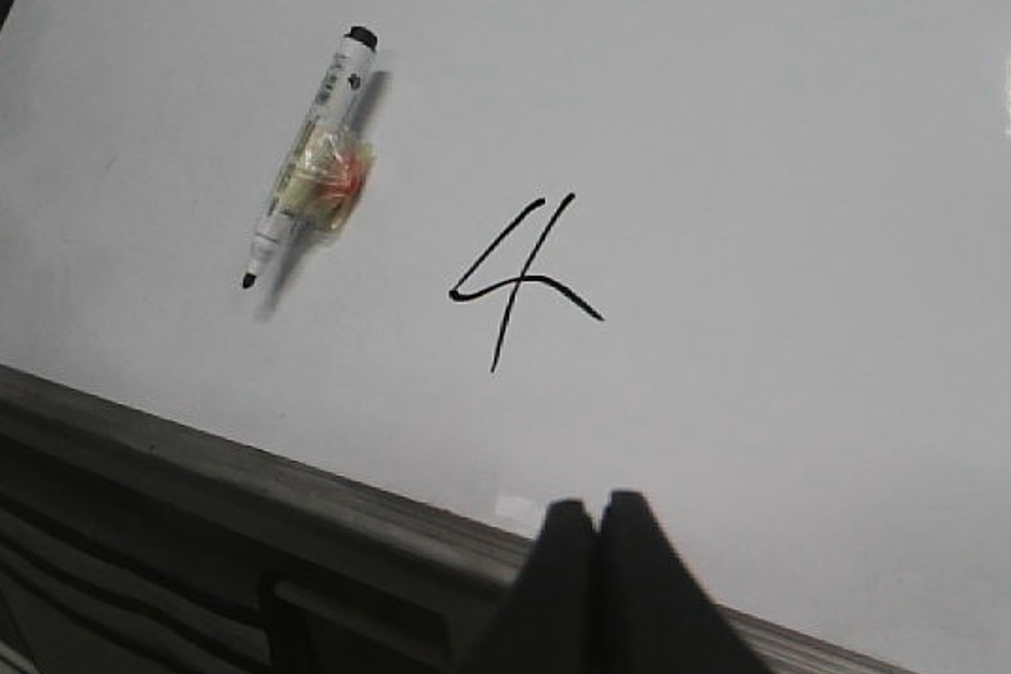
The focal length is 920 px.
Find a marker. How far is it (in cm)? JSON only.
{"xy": [348, 76], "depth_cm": 42.9}
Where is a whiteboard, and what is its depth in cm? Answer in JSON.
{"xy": [887, 369], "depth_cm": 28.9}
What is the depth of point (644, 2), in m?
0.379
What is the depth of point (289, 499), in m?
0.394
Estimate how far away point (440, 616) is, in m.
0.367
